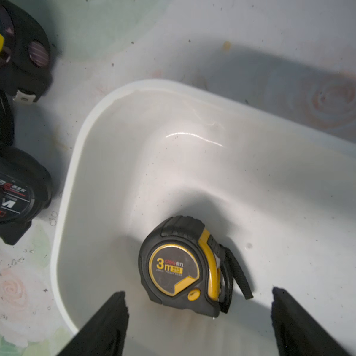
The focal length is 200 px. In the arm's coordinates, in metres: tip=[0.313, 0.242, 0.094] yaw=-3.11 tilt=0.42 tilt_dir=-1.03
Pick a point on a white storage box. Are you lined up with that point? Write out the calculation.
White storage box: pixel (183, 138)
Going straight down, the gripper lands at: (207, 254)
Error right in the picture ≈ -0.025 m
Error up in the picture ≈ 0.077 m
Picture right, in the arm's axes = (cos(yaw), sin(yaw)) = (cos(-3.11), sin(-3.11)) = (-1.000, -0.032)
Picture up, in the arm's axes = (-sin(yaw), cos(yaw)) = (0.032, -1.000)
Move = error right × picture right + error up × picture up = -0.025 × (-1.000, -0.032) + 0.077 × (0.032, -1.000) = (0.027, -0.076) m
Target = tip + move = (0.313, 0.242) + (0.027, -0.076) = (0.340, 0.166) m
Length of the move = √(0.027² + (-0.076)²) = 0.081 m
Lined up (within 0.02 m)? 0.081 ≥ 0.02, so no
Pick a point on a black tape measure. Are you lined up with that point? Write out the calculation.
Black tape measure: pixel (36, 180)
Going straight down, the gripper lands at: (207, 254)
Error right in the picture ≈ -0.149 m
Error up in the picture ≈ 0.044 m
Picture right, in the arm's axes = (cos(yaw), sin(yaw)) = (cos(-3.11), sin(-3.11)) = (-1.000, -0.032)
Picture up, in the arm's axes = (-sin(yaw), cos(yaw)) = (0.032, -1.000)
Move = error right × picture right + error up × picture up = -0.149 × (-1.000, -0.032) + 0.044 × (0.032, -1.000) = (0.150, -0.039) m
Target = tip + move = (0.313, 0.242) + (0.150, -0.039) = (0.463, 0.203) m
Length of the move = √(0.150² + (-0.039)²) = 0.155 m
Lined up (within 0.02 m)? 0.155 ≥ 0.02, so no
